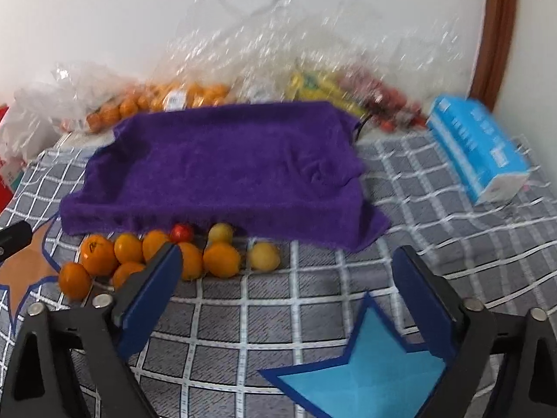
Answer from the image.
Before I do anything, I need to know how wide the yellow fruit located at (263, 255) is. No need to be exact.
3 centimeters
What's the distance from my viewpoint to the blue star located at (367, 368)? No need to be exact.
16 centimeters
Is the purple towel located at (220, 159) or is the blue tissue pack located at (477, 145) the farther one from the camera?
The purple towel
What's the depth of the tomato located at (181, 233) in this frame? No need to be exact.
24 centimeters
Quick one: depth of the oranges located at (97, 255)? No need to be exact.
20 centimeters
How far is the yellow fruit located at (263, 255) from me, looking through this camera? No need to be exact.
23 centimeters
